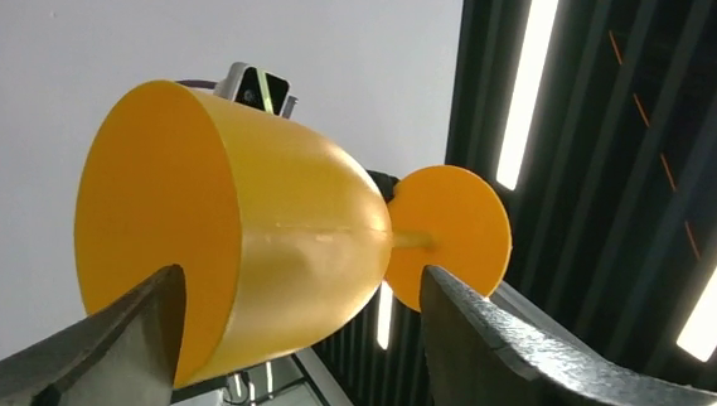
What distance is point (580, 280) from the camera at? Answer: That's 8.1 feet.
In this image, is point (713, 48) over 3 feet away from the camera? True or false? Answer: true
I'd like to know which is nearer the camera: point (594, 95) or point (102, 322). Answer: It's point (102, 322).
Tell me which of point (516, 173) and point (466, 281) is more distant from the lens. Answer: Point (516, 173) is the farther one.
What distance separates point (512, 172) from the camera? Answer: About 8.1 feet.
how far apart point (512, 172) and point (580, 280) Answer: I'd say 1.8 feet.
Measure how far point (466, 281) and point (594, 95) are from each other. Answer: They're about 6.7 feet apart.
